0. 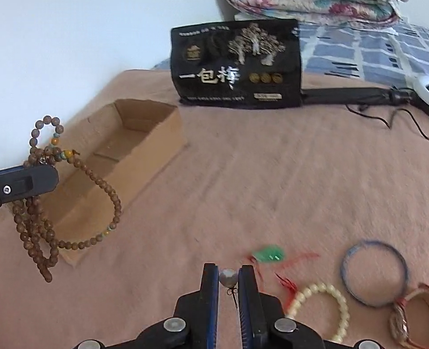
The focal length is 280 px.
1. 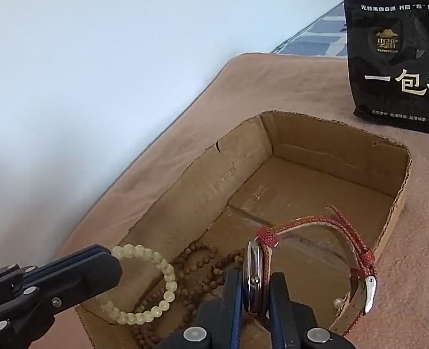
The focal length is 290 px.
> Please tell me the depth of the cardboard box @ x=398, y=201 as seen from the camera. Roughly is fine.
The cardboard box @ x=398, y=201 lies at roughly 157 mm from the camera.
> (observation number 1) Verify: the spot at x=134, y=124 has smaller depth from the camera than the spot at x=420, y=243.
No.
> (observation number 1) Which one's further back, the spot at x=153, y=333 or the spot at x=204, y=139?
Of the pair the spot at x=153, y=333 and the spot at x=204, y=139, the one farther out is the spot at x=204, y=139.
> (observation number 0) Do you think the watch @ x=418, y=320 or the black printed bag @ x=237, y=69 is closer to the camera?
The nearer to the camera, of the watch @ x=418, y=320 and the black printed bag @ x=237, y=69, is the watch.
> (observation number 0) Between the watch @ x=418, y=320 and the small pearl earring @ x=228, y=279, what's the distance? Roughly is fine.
The vector from the watch @ x=418, y=320 to the small pearl earring @ x=228, y=279 has a length of 196 mm.
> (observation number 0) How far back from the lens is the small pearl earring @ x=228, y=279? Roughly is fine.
The range from the camera to the small pearl earring @ x=228, y=279 is 119 mm.
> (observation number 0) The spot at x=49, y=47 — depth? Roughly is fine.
The z-distance from the camera to the spot at x=49, y=47 is 516 mm.
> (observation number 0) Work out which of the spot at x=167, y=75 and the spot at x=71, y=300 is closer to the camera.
When the spot at x=167, y=75 and the spot at x=71, y=300 are compared by distance to the camera, the closer is the spot at x=71, y=300.
